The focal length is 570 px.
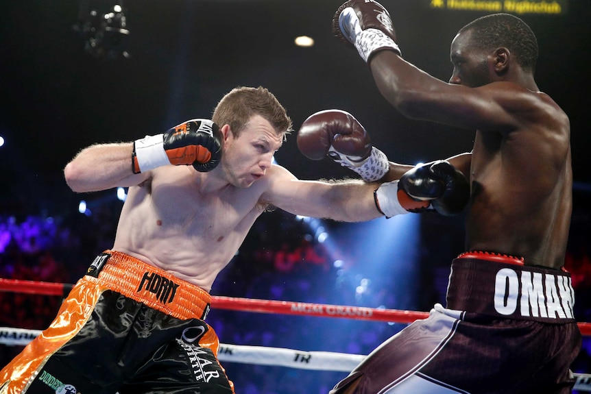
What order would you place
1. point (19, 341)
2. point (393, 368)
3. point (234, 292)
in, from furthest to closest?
point (234, 292)
point (19, 341)
point (393, 368)

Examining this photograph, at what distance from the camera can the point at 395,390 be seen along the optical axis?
1.44 meters

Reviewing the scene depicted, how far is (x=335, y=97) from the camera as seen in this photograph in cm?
751

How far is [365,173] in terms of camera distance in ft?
6.58

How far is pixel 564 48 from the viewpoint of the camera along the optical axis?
19.9 feet

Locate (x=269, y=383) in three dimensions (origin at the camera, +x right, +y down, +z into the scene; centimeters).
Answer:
(-22, 162, 495)

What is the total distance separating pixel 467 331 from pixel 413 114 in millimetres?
587

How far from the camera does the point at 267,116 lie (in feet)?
6.81

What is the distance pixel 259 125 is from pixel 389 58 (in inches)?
23.7

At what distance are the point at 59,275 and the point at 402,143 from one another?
4654 millimetres

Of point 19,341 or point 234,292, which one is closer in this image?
point 19,341

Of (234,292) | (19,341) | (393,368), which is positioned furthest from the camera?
(234,292)

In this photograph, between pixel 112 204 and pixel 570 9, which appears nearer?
pixel 570 9

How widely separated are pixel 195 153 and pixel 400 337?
837 mm

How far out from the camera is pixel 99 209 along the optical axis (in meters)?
7.16

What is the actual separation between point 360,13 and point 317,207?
2.30ft

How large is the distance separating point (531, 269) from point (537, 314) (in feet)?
0.38

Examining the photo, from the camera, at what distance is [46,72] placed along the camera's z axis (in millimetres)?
7305

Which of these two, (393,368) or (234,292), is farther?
(234,292)

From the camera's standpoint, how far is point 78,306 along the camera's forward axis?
1825 millimetres

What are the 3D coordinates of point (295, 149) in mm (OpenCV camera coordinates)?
(5, -646, 7781)

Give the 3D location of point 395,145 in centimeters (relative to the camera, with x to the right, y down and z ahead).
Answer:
(138, -71, 788)

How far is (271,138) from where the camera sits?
205cm
